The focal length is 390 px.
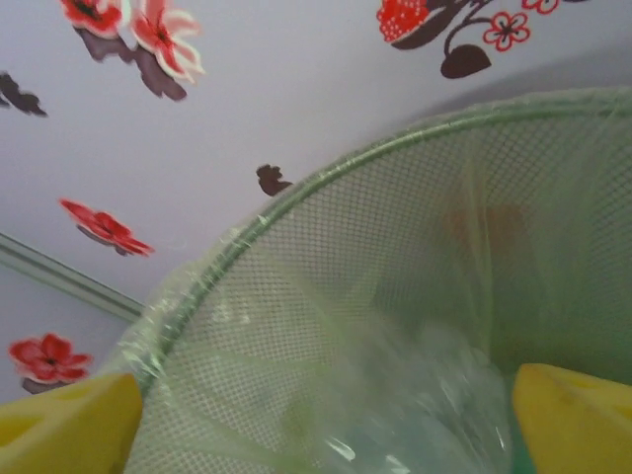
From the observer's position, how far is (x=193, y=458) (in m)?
0.17

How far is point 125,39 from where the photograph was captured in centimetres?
24.4

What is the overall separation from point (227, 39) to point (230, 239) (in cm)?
12.9

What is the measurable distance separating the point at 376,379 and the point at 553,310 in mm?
115

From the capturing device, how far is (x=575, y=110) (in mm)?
122

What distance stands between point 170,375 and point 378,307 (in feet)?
0.40

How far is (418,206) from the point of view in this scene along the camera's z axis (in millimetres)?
186

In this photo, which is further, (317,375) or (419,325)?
(419,325)

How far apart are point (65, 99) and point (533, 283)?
0.35 m

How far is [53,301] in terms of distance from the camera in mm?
600

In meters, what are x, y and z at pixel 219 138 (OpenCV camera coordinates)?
(-0.077, -0.077, 0.300)

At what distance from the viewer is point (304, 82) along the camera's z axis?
9.58 inches

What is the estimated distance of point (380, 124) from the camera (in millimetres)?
258

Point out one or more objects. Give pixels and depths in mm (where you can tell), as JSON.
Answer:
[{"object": "bin", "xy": [297, 297], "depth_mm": 207}, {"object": "blurred clear bottle", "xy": [434, 426]}]

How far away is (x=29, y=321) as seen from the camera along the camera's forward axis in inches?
22.46

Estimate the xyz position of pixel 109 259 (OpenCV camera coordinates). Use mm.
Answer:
(-296, 30, 539)

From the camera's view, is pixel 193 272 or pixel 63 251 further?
pixel 63 251

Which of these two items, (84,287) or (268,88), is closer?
(268,88)
